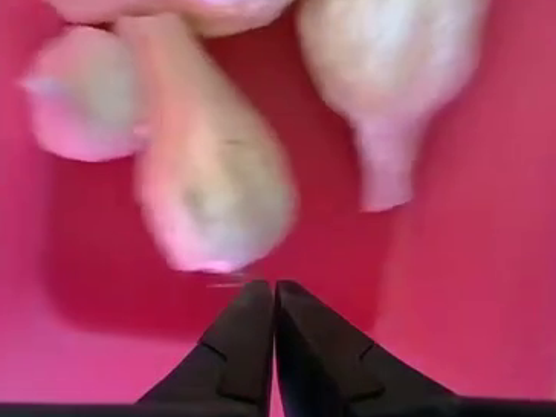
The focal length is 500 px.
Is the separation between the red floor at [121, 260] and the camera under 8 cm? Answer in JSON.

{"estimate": false}

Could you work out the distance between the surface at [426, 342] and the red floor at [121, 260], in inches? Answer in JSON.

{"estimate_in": 3.9}

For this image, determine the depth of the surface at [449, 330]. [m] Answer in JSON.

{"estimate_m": 0.161}

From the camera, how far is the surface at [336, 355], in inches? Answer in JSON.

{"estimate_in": 2.8}

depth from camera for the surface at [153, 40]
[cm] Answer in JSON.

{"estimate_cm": 12.1}

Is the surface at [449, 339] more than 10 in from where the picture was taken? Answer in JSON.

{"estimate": false}

